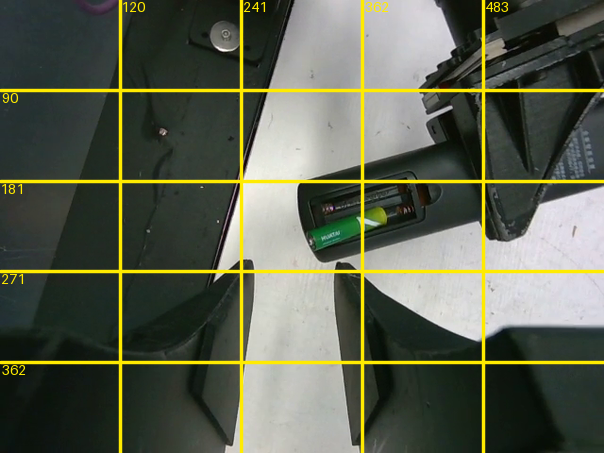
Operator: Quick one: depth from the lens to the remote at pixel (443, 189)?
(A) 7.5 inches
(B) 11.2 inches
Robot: A
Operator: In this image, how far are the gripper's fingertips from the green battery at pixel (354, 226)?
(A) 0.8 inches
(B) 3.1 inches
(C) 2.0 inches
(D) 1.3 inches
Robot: C
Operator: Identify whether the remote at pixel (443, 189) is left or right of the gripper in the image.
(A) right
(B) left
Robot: A
